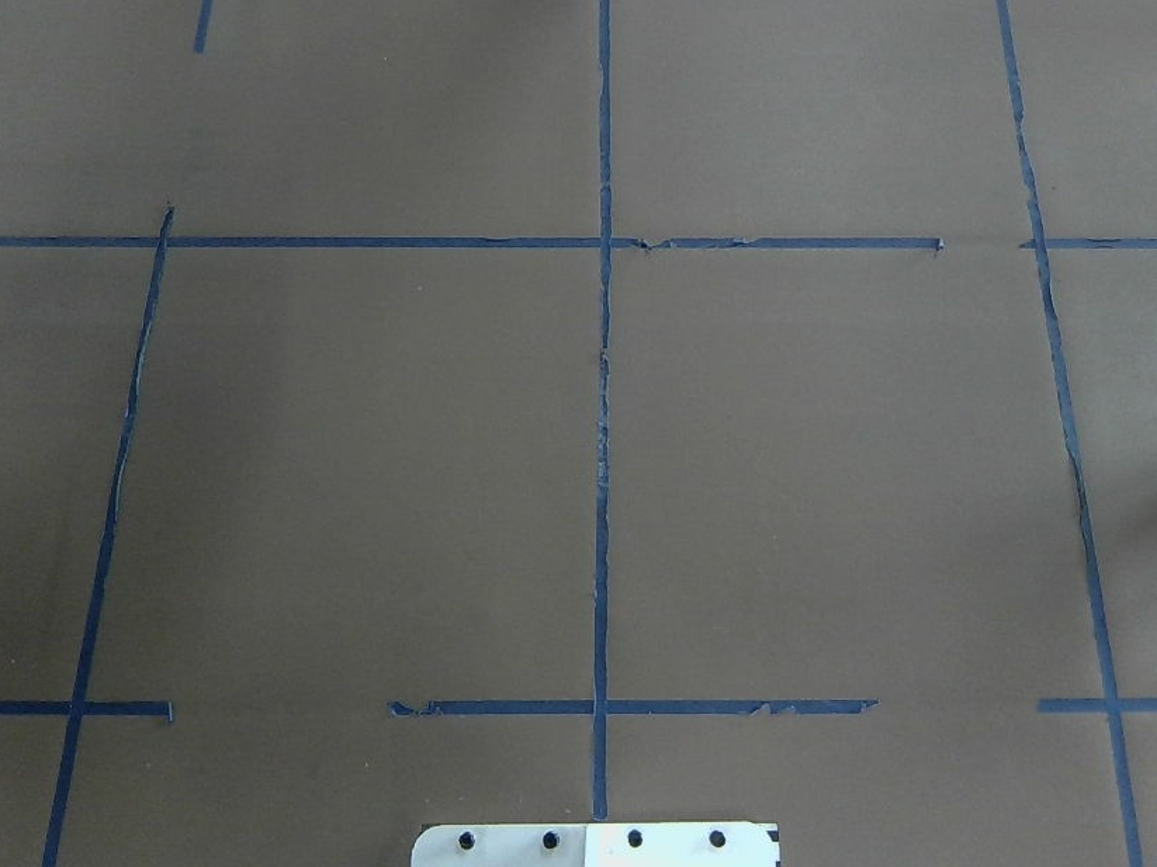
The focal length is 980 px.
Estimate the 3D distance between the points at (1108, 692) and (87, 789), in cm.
78.4
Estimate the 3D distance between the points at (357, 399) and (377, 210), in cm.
18.5
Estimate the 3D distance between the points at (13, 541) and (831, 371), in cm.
69.5
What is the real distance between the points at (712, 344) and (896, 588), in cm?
25.5
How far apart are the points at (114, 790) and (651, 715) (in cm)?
40.8
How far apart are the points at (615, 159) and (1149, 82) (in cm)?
53.8
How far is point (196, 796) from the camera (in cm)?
73.2
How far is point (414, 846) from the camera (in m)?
0.709
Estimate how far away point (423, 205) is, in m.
0.910
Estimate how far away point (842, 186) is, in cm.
92.4
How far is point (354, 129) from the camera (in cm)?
93.7
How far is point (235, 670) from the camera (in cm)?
76.4
